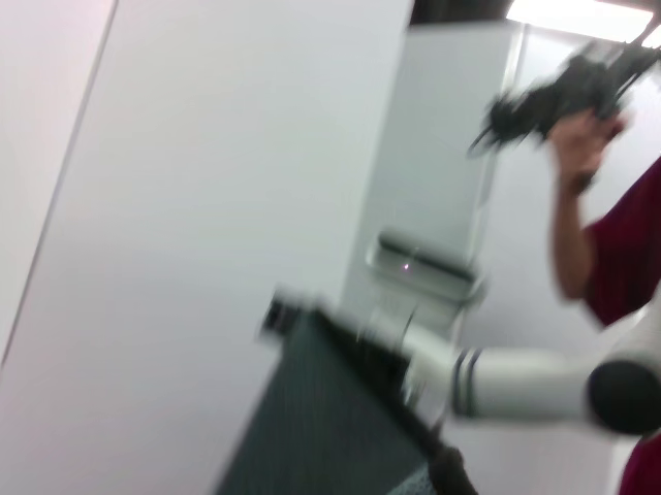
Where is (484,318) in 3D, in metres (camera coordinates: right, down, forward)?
(0.298, 0.126, 1.164)

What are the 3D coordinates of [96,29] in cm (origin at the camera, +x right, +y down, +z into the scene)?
(-27.8, -27.1, 77.8)

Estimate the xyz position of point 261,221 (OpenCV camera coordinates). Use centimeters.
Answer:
(-8.2, -3.9, 82.9)

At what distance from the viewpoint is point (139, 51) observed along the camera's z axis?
824mm

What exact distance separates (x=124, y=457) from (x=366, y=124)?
53.1cm

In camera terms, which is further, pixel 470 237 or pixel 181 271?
pixel 470 237

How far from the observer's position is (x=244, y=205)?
0.828 meters

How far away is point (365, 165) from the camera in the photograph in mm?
860

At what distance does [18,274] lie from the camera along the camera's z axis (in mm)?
760

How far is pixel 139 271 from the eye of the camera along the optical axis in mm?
805

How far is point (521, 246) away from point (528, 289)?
3.17 inches

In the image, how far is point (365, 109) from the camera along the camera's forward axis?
86.5 cm

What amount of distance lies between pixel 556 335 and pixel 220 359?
2.221 ft

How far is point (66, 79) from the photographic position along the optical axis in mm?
744

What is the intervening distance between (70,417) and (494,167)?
0.844 m

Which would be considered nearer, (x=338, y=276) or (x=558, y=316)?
(x=338, y=276)

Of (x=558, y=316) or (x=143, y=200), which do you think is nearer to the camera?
(x=143, y=200)

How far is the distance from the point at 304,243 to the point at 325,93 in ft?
0.681

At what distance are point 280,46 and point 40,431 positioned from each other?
574 mm

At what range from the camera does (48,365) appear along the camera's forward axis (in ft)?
2.557

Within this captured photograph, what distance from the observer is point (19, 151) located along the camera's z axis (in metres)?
0.689
